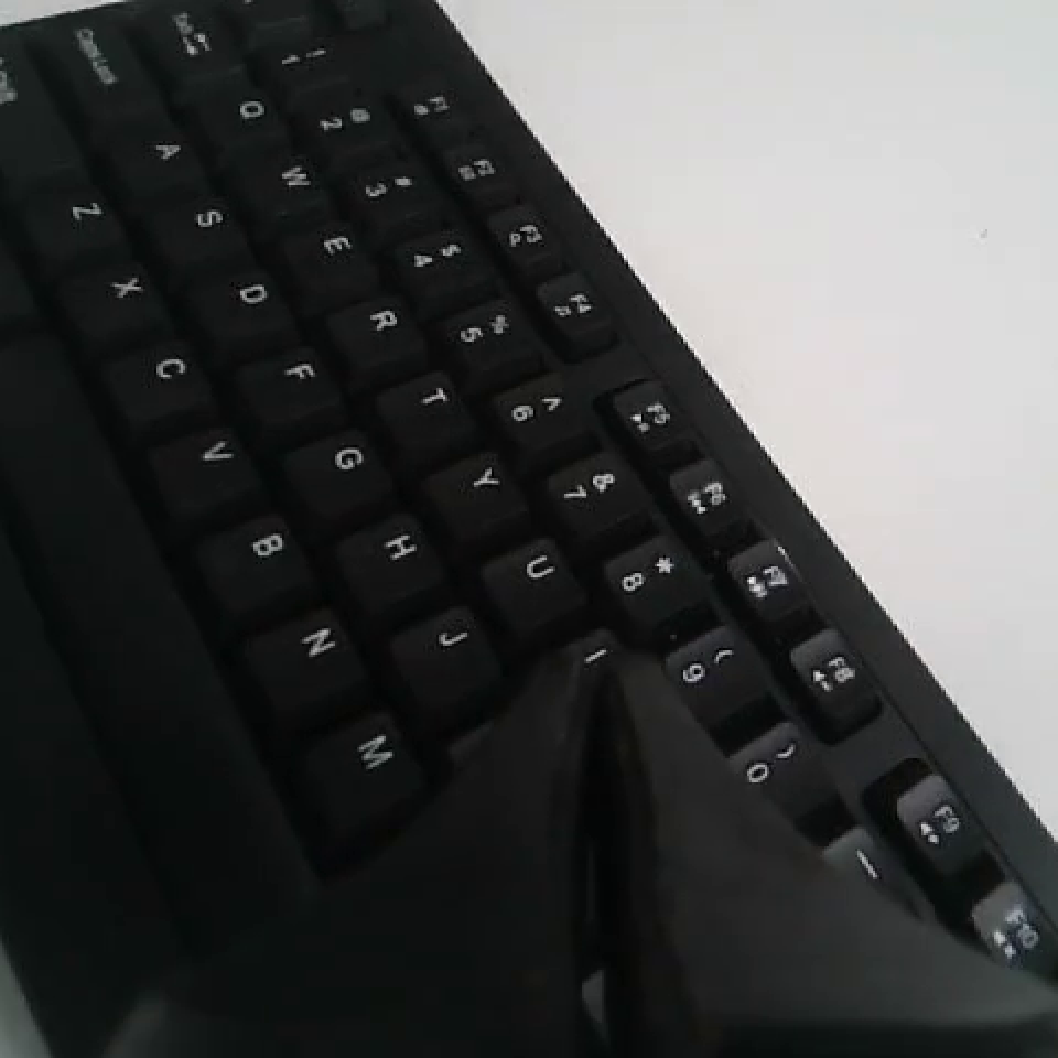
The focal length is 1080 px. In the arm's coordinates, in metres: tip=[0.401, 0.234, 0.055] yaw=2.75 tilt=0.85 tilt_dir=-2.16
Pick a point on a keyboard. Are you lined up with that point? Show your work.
Keyboard: at (289, 419)
Where the gripper would land if lowered vertically: (511, 857)
Gap right in the image ≈ -0.041 m
Gap up in the image ≈ 0.072 m
Image right, in the arm's axes = (cos(yaw), sin(yaw)) = (cos(2.75), sin(2.75)) = (-0.924, 0.382)
Image up, in the arm's axes = (-sin(yaw), cos(yaw)) = (-0.382, -0.924)
Move = gap right × image right + gap up × image up = -0.041 × (-0.924, 0.382) + 0.072 × (-0.382, -0.924) = (0.010, -0.082) m
Goal = tip + move = (0.401, 0.234) + (0.010, -0.082) = (0.411, 0.152) m
Distance to move = √(0.010² + (-0.082)²) = 0.083 m
Lined up (within 0.02 m)? 0.083 ≥ 0.02, so no
